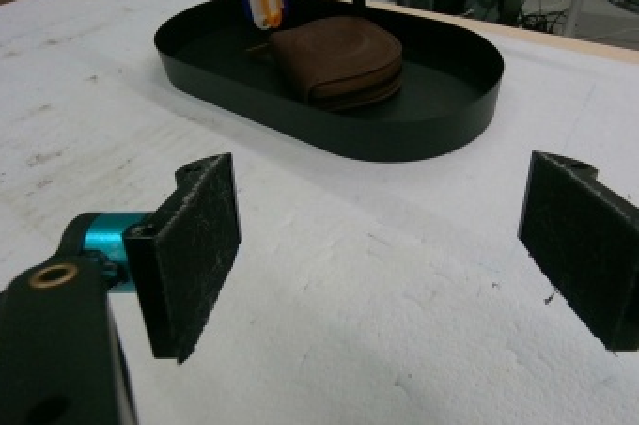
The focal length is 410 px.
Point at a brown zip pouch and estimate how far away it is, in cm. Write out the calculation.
Location: (337, 57)
Edges: (284, 73), (400, 50)
Size in pixels = √((400 - 284)² + (73 - 50)²) = 118 px
Actual size ≈ 8.6 cm
Depth = focal length × actual size / size in pixels = 410 × 8.6 / 118 = 29.9 cm
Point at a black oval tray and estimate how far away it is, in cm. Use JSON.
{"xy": [429, 121], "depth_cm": 23.1}
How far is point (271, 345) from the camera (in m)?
0.169
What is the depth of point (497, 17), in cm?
153.7
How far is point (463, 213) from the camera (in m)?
0.217
